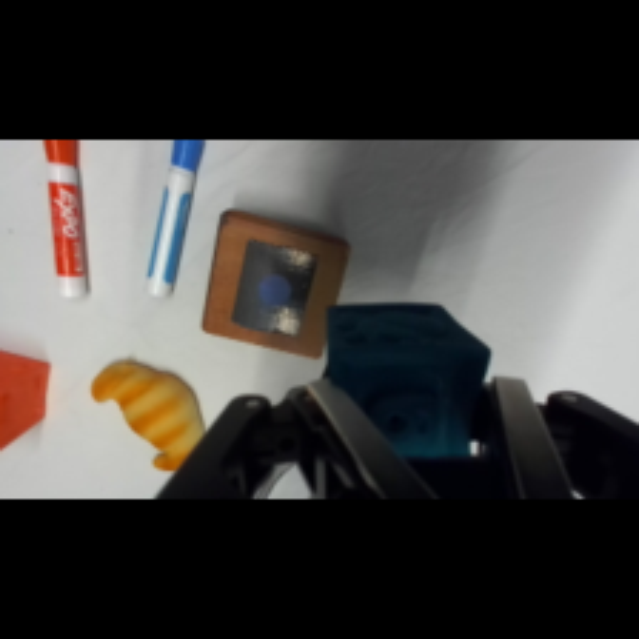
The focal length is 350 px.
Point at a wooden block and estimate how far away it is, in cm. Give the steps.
Pixel: (238, 229)
Endpoints: (211, 269), (336, 300)
Size in pixels = √((336 - 211)² + (300 - 269)²) = 129 px
True size ≈ 8.8 cm
Depth = focal length × true size / size in pixels = 350 × 8.8 / 129 = 23.9 cm
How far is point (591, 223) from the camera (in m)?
0.267
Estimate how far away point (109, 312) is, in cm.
28.2
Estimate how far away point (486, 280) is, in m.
0.278
